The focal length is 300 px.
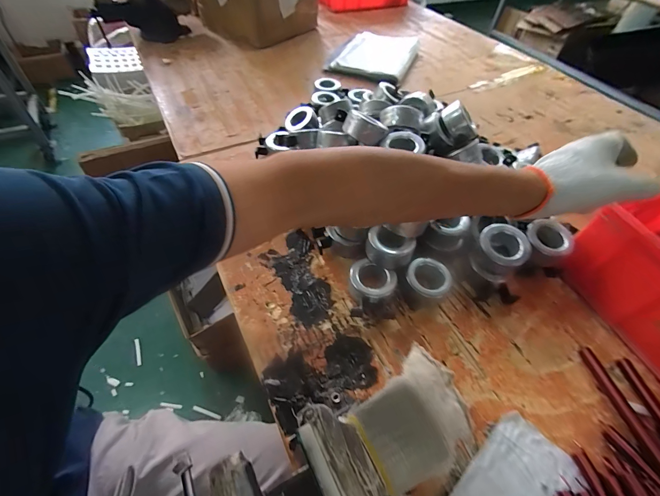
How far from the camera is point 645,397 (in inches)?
15.75

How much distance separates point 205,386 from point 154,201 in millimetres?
1161

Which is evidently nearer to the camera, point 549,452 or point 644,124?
point 549,452

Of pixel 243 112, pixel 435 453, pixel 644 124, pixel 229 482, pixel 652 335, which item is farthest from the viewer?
pixel 644 124

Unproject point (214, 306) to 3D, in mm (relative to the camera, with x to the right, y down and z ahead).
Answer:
(-379, 191, 997)

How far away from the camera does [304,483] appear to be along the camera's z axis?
26.3 cm

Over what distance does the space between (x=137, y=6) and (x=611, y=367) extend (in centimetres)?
149.9

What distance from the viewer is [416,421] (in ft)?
0.871

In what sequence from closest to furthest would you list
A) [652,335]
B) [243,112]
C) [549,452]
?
[549,452], [652,335], [243,112]

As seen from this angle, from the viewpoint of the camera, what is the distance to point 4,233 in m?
0.151

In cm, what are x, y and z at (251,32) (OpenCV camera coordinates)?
(-27.9, -76.6, 108.0)

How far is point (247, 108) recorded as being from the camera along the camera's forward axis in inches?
31.27

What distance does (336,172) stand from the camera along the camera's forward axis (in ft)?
0.836

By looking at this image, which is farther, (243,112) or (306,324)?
(243,112)

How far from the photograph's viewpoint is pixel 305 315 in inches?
17.48

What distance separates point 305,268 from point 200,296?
669 millimetres

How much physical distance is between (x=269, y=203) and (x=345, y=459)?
21.2 cm

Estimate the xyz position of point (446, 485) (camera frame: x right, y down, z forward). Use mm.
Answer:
(128, 259, 332)

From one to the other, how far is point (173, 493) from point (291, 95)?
0.940 meters

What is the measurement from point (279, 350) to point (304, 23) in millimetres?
1219

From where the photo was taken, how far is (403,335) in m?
0.431

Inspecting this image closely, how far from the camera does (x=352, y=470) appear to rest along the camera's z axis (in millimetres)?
235

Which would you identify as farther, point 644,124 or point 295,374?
point 644,124
